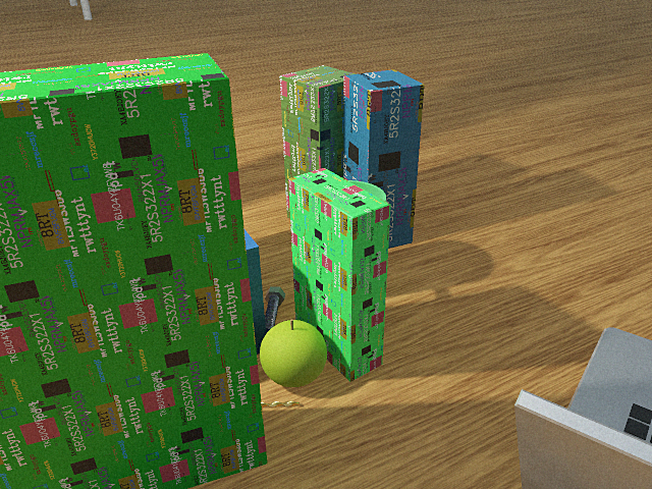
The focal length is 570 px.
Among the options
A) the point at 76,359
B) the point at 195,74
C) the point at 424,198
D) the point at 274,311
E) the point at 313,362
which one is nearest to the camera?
the point at 195,74

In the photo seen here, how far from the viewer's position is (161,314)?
0.35 m

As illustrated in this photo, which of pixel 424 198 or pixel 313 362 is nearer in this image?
pixel 313 362

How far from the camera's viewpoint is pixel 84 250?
1.020 ft

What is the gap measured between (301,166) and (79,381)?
43.4cm

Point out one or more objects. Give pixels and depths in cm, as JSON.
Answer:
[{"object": "bolt", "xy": [273, 306], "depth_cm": 60.0}, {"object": "box", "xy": [340, 267], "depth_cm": 47.3}]

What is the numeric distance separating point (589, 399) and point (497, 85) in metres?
1.00

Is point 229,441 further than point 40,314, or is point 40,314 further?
point 229,441

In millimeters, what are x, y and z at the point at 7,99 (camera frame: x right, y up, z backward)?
(-147, 67, -265)

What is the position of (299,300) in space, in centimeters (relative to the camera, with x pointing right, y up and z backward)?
(-2.6, -5.4, -55.8)

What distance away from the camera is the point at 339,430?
0.48 metres

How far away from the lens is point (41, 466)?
37.2 cm

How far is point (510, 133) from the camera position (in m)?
1.06

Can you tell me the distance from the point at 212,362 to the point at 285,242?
36.7 cm

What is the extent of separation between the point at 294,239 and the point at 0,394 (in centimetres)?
26.5

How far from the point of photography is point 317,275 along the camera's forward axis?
0.51m

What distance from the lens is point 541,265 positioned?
0.69 m

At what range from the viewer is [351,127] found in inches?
26.39
